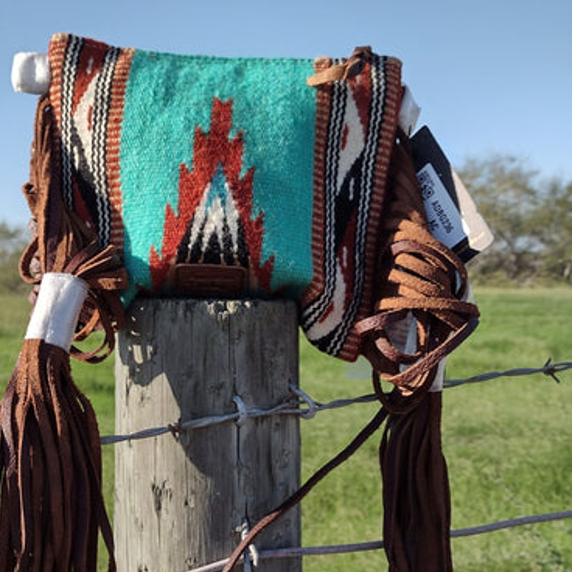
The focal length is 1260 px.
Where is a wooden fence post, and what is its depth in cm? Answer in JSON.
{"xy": [193, 519], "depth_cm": 85.2}
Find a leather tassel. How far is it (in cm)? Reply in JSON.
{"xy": [42, 468], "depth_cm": 80.4}
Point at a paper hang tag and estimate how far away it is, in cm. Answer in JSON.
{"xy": [448, 199], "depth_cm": 86.9}
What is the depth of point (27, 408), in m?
0.81
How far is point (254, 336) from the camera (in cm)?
84.6
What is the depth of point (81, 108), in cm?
86.7
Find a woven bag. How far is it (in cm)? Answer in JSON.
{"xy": [212, 235], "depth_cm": 84.5}
